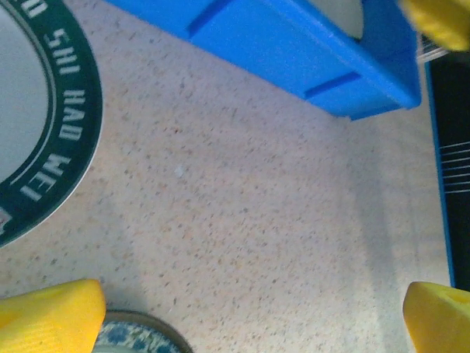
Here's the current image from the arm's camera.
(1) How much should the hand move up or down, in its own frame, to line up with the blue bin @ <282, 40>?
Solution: You'd move 67 millimeters up.
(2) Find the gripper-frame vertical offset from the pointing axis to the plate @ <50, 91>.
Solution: Move 43 millimeters up.
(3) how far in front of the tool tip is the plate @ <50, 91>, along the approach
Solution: 110 millimeters along the approach axis.
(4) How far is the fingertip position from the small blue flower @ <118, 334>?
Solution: Distance is 128 millimeters.
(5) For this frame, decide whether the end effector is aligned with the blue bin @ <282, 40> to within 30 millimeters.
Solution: No
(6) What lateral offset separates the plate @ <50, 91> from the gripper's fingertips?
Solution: Roughly 118 millimeters left.
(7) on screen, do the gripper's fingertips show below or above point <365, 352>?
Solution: The gripper's fingertips appear above point <365, 352> in the photo.
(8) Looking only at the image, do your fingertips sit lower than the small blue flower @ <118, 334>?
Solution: No.
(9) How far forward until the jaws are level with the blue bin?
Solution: That'd be 198 millimeters.
